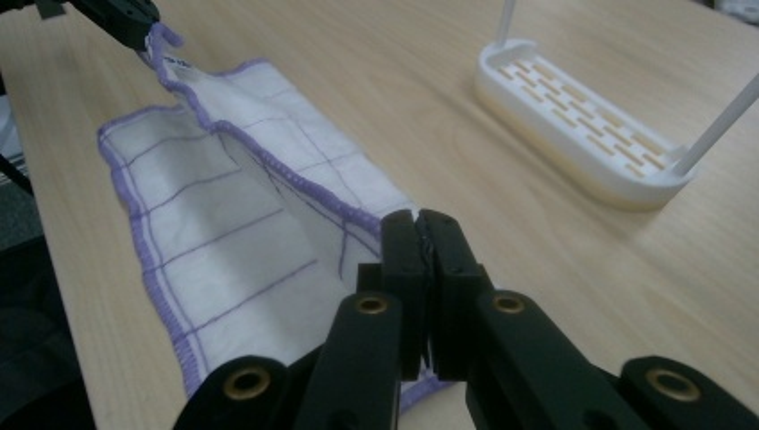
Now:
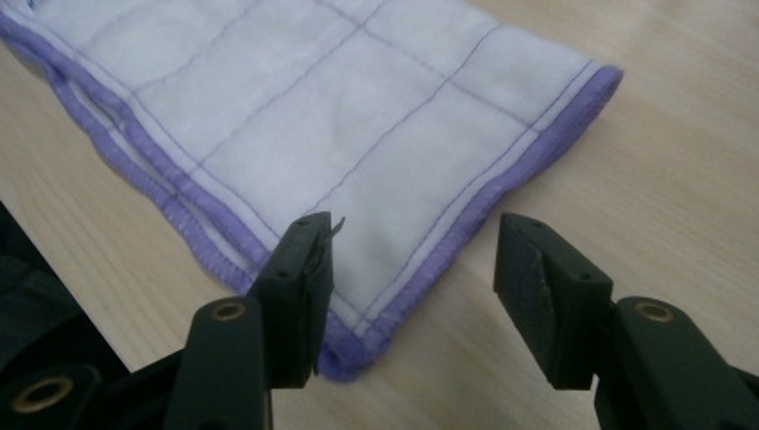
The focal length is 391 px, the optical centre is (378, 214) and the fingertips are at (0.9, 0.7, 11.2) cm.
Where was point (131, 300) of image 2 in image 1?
[128, 412]
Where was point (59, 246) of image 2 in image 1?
[91, 352]
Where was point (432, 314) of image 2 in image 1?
out of view
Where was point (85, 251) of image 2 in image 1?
[108, 361]
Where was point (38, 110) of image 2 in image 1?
[114, 236]
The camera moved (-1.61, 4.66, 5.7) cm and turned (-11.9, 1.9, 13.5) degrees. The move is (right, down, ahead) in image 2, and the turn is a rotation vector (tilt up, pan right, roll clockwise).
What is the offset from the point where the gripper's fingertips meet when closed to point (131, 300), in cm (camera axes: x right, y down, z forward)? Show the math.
In image 1: (128, 412)
Lens distortion: small
Without the rotation = (128, 412) rotated by (11.9, -1.9, -13.5) degrees = (174, 371)
Disparity in y = 371 - 300 = 71 px
Pixels from centre = 371 - 214 = 157 px
Depth = (focal length · move down - pixels from centre · move ahead) / disparity = (391 · 4.66 - 157 · 5.7) / 71 = (1822.06 - 894.9) / 71 = 927.16 / 71 = 13.1 cm
Right of the camera = (x - centre x) · depth / focal length = (131 - 378) · 13.1 / 391 = -8.3 cm
Down from the camera = (y - centre y) · depth / focal length = (300 - 214) · 13.1 / 391 = 2.9 cm
Offset = (right, down, depth) - fingertips = (-8.3, 2.9, 13.1) - (0.9, 0.7, 11.2) = (-9.2, 2.2, 1.9) cm
Would closing now pinch that exact spot? no
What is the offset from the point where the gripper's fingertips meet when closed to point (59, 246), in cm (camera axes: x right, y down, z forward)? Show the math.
In image 1: (91, 352)
Lens distortion: small
Without the rotation = (91, 352) rotated by (11.9, -1.9, -13.5) degrees = (120, 329)
Disparity in y = 329 - 246 = 83 px
Pixels from centre = 329 - 214 = 115 px
Depth = (focal length · move down - pixels from centre · move ahead) / disparity = (391 · 4.66 - 115 · 5.7) / 83 = (1822.06 - 655.5) / 83 = 1166.56 / 83 = 14.1 cm
Right of the camera ≈ -11.7 cm
Down from the camera ≈ 1.1 cm
Offset = (right, down, depth) - fingertips = (-11.7, 1.1, 14.1) - (0.9, 0.7, 11.2) = (-12.6, 0.4, 2.9) cm
Would closing now pinch that exact spot? no
